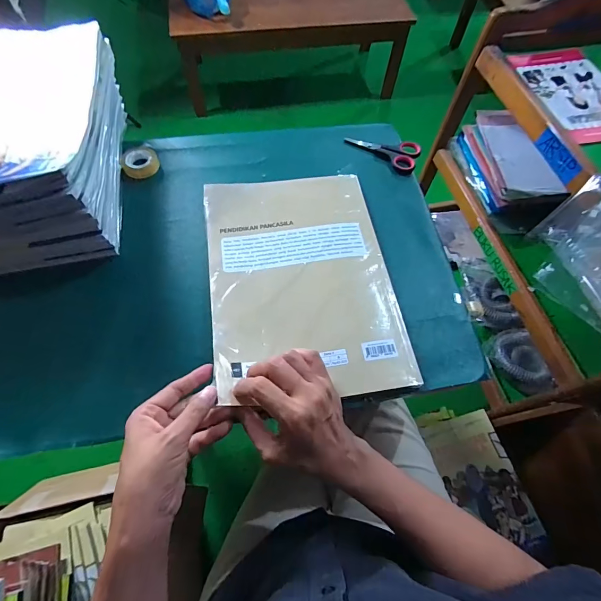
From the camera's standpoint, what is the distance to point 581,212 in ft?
1.912

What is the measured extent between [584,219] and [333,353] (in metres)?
0.515

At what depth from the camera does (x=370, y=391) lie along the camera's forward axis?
0.362m

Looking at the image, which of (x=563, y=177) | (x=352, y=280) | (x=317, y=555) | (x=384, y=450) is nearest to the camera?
(x=317, y=555)

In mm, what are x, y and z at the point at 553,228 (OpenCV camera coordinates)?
(453, -129, 632)

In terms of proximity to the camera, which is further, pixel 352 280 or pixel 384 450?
pixel 384 450

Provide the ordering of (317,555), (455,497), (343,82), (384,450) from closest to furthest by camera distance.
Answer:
(317,555) < (384,450) < (455,497) < (343,82)

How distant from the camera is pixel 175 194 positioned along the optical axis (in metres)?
0.483

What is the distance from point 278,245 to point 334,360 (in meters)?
0.161

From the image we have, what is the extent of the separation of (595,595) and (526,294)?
0.626 meters

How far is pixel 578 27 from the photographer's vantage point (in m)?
0.786

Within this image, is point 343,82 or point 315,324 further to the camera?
point 343,82

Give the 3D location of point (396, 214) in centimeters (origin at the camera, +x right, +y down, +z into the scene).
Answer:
(13.2, -11.8, 48.5)

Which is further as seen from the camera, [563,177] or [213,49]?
[213,49]

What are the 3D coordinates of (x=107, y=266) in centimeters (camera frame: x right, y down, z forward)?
(-23.6, -4.1, 43.2)

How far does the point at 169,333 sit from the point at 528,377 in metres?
0.960

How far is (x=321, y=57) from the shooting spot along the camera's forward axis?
1.636m

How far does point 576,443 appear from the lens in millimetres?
732

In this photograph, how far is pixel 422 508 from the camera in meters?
0.318

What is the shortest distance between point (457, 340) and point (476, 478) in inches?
23.81

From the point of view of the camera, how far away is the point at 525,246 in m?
0.789

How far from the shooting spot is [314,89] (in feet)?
5.791

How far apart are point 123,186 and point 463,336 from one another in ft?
1.556
